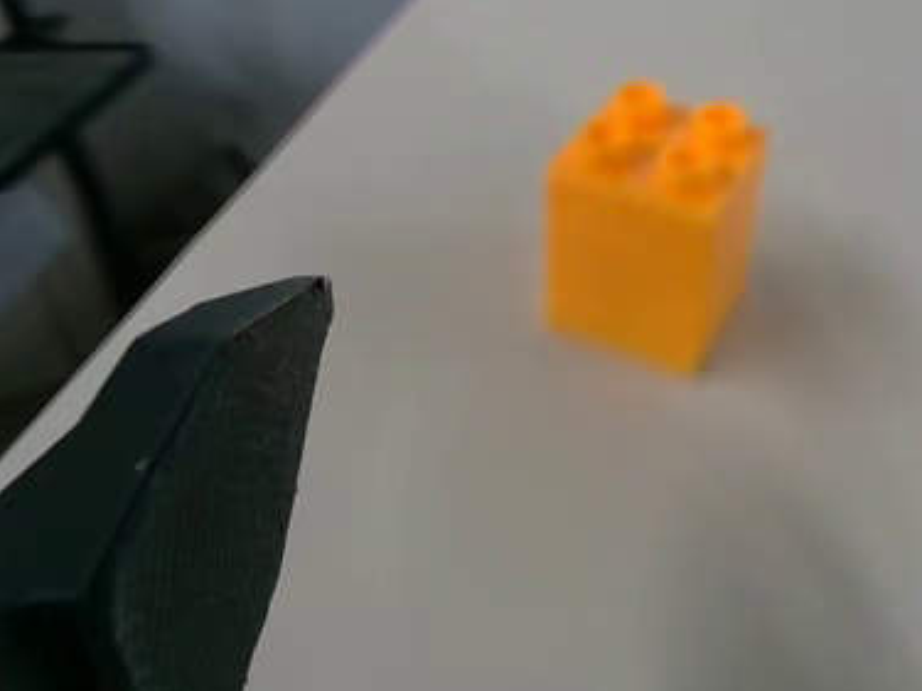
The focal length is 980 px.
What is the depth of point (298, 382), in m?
0.09
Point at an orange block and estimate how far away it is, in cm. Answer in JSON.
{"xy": [655, 185], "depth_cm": 18.7}
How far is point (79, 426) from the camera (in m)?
0.07
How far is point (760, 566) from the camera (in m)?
0.16
